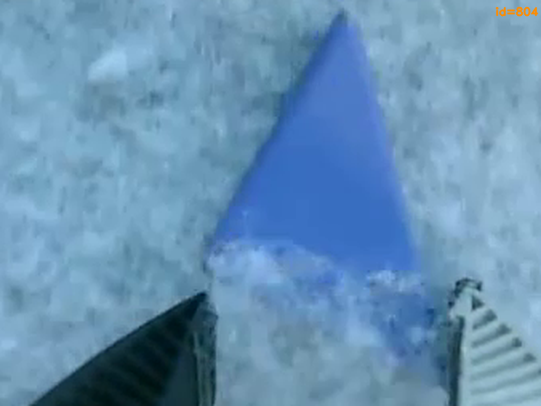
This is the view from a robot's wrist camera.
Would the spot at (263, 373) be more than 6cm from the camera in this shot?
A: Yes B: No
A: Yes
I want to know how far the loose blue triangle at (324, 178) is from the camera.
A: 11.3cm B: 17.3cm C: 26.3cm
A: 11.3cm
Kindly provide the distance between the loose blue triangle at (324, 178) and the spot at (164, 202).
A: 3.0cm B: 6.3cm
A: 3.0cm
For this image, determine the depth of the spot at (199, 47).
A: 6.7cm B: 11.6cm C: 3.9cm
B: 11.6cm
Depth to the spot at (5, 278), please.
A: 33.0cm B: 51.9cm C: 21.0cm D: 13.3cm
D: 13.3cm
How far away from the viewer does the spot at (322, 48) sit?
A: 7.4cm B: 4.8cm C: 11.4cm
C: 11.4cm
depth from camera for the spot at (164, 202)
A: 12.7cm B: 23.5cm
A: 12.7cm
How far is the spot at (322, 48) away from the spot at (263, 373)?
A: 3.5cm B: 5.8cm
B: 5.8cm
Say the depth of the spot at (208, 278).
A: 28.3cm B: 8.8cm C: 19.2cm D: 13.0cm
D: 13.0cm
